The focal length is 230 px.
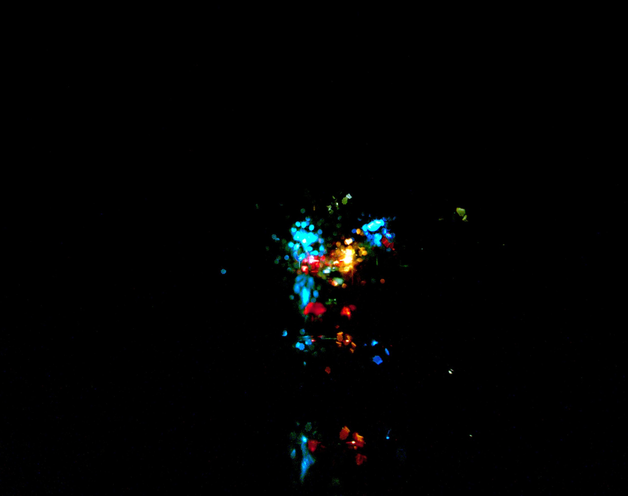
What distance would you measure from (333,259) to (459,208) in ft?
15.1

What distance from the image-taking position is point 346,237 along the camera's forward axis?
41166 millimetres

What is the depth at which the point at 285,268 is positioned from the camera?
1783 centimetres

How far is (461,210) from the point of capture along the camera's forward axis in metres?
6.53

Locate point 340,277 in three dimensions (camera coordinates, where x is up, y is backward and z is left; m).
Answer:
(-1.18, -9.17, -0.85)

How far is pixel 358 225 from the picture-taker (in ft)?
133

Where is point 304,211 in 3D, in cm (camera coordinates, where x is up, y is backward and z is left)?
(635, -4241, 249)

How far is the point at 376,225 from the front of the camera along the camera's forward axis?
132 feet

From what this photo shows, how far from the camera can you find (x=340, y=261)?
30.3ft

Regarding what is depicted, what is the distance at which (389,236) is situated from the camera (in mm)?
46714

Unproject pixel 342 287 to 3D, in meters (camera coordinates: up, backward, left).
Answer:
(-1.55, -9.08, -0.93)

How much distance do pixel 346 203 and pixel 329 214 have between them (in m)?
3.51

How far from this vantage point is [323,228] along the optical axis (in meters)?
41.8

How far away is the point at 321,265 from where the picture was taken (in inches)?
365

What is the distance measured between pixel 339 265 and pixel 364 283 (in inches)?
48.2
